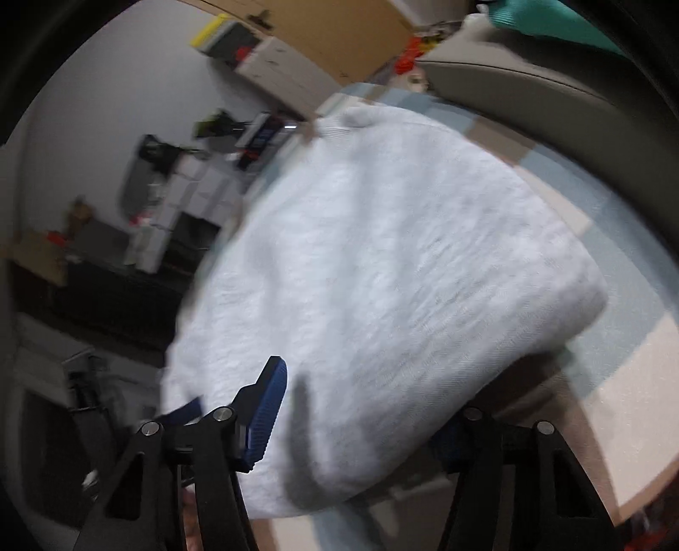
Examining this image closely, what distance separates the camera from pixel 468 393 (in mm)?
72

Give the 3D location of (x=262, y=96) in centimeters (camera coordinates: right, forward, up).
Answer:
(-56.3, 132.9, 133.5)

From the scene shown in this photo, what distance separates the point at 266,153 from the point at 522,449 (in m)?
1.304

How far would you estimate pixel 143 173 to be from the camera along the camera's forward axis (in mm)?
1290

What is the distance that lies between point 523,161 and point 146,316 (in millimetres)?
2368

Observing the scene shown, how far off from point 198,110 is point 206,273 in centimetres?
156.6

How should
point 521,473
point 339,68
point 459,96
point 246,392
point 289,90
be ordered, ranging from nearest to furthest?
point 521,473
point 246,392
point 459,96
point 289,90
point 339,68

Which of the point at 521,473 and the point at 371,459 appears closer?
the point at 521,473

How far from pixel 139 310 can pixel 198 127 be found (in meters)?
1.452

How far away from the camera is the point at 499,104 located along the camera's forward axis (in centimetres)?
11.0

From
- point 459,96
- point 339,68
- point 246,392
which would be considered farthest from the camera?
point 339,68

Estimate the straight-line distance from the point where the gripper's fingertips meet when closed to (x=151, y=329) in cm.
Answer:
239.9

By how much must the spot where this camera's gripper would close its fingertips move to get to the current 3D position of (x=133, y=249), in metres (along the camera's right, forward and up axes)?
(-1.496, 1.237, 0.343)

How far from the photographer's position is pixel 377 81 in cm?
134.4

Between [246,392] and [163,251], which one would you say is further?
[163,251]

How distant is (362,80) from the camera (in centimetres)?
143.0

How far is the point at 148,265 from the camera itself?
140.7 cm

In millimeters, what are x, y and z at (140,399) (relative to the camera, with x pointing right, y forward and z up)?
(-2281, 2051, -1176)

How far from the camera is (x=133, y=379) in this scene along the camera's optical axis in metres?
2.084

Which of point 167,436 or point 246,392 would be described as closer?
point 167,436

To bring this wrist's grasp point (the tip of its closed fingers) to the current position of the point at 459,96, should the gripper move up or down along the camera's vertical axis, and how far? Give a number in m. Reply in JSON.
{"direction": "up", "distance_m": 0.187}

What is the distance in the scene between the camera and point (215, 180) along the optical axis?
1.264 metres

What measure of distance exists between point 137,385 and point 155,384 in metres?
0.238

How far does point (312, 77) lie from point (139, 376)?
312.9cm

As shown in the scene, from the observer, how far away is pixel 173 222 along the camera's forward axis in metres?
1.318

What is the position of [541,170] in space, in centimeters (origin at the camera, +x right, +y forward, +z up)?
(9.7, 9.2, 6.1)

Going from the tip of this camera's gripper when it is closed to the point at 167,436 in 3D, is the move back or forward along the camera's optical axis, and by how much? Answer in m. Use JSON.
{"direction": "back", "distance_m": 0.070}
